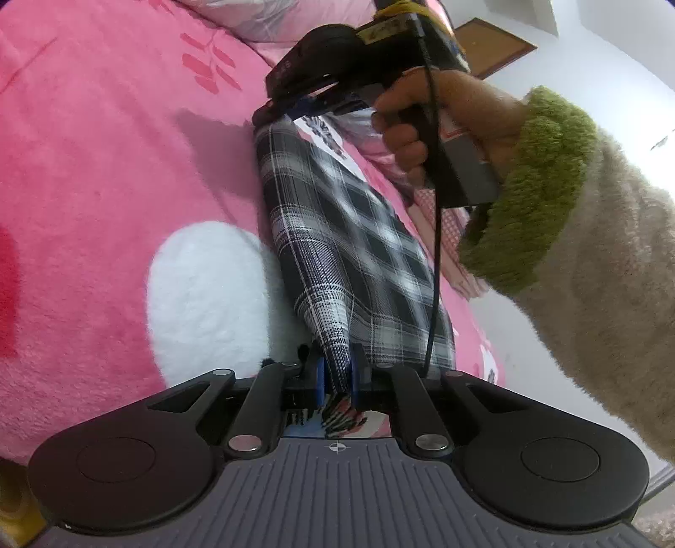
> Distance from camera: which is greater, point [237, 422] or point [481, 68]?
point [481, 68]
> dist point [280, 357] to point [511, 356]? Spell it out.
one hundred fifty-seven centimetres
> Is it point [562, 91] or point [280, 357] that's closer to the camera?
point [280, 357]
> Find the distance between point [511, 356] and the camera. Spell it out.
one hundred thirty-seven centimetres
